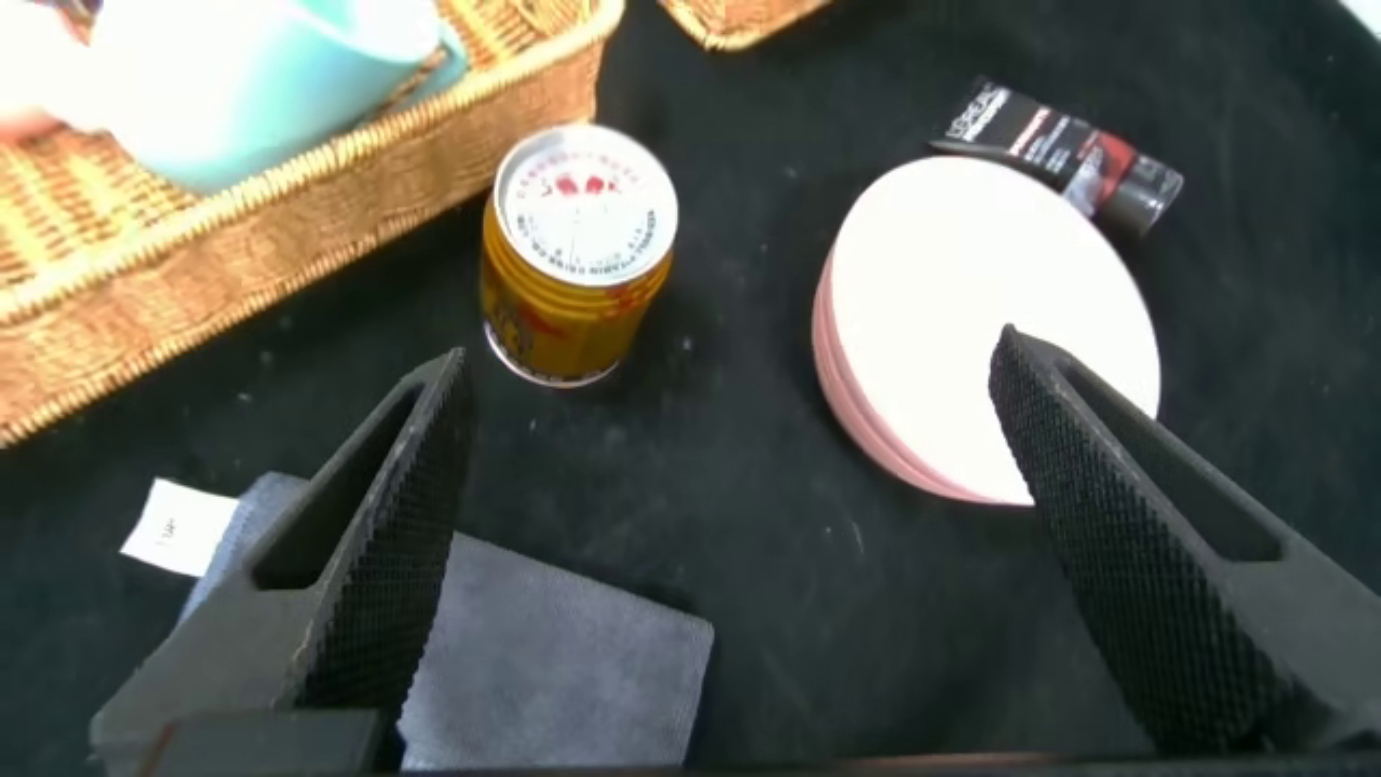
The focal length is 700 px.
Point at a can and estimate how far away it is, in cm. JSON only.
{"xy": [583, 201], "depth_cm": 22.3}
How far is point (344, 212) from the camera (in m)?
0.260
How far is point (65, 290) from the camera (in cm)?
20.0
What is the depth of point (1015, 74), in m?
0.427
